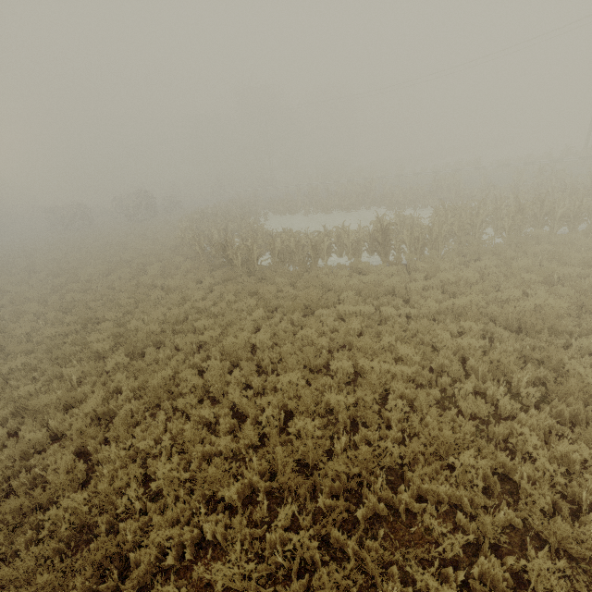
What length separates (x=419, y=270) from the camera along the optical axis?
11.4 metres

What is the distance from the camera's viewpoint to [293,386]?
259 inches

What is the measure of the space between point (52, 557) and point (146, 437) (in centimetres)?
205

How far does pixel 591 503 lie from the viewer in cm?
405

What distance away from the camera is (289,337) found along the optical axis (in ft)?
27.9

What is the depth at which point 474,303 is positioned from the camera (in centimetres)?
841

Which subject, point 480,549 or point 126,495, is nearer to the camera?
point 480,549

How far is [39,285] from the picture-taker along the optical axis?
56.9ft

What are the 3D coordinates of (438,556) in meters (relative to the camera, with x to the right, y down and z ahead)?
(1.73, 3.15, 3.58)

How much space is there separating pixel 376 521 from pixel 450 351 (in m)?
4.08

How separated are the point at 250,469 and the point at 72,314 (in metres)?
11.7

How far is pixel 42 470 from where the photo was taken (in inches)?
234

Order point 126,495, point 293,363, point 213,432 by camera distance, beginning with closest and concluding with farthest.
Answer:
point 126,495 < point 213,432 < point 293,363

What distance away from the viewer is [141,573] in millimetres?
3984

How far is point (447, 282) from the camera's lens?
1002 cm

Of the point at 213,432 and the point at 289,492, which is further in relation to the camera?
the point at 213,432

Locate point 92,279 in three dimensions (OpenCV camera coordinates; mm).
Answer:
(-11100, -881, 16109)

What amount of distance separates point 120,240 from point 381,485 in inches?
1080

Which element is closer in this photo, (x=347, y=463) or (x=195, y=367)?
(x=347, y=463)

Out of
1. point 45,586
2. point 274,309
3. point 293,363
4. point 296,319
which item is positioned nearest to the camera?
point 45,586
